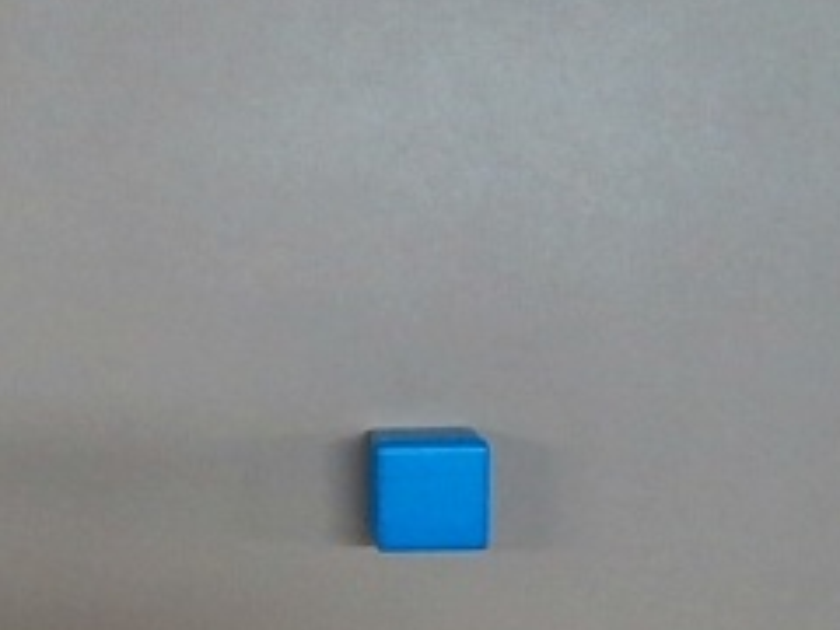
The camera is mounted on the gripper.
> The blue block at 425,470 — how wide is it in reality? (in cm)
roughly 5.4 cm
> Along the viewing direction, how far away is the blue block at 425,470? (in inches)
roughly 23.5 in
